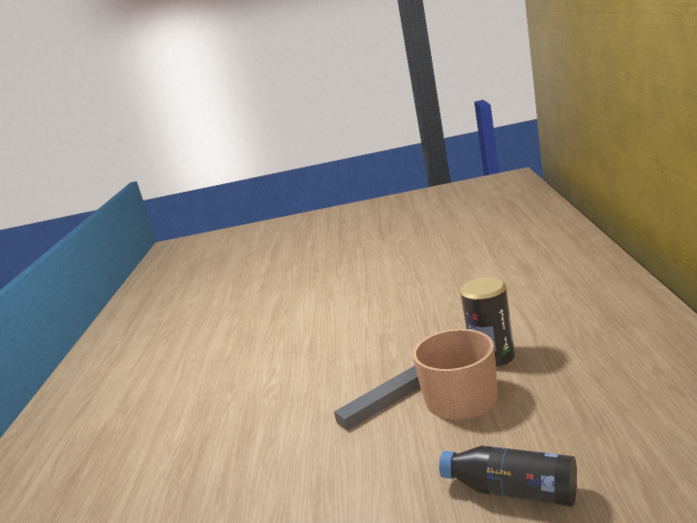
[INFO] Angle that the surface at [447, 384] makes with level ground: 88 degrees
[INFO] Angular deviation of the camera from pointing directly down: 69 degrees
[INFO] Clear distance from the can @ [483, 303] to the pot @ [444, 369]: 2.0cm
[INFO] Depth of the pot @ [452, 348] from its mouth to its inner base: 7.5cm
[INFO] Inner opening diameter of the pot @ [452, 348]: 10.0cm
